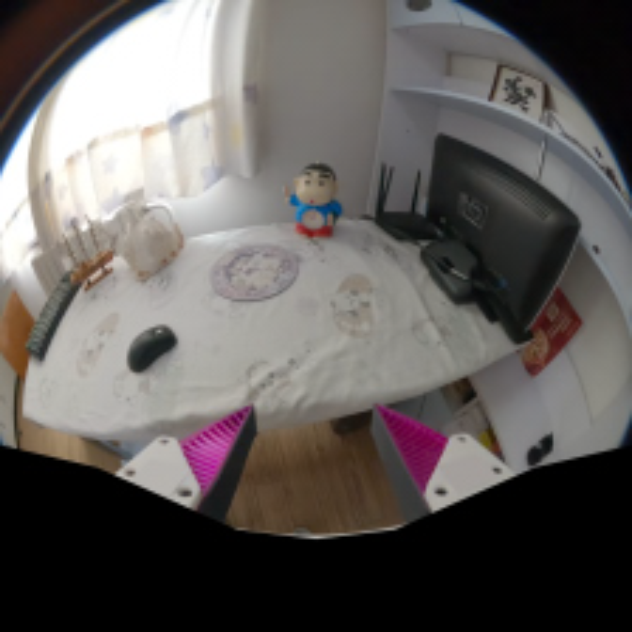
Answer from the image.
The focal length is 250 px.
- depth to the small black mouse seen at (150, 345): 40cm.
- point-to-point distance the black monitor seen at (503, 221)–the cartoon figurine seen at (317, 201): 47cm.
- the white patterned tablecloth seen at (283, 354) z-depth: 45cm.
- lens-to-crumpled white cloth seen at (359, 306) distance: 55cm.
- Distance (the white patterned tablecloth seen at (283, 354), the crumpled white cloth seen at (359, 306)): 21cm.
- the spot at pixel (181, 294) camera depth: 53cm.
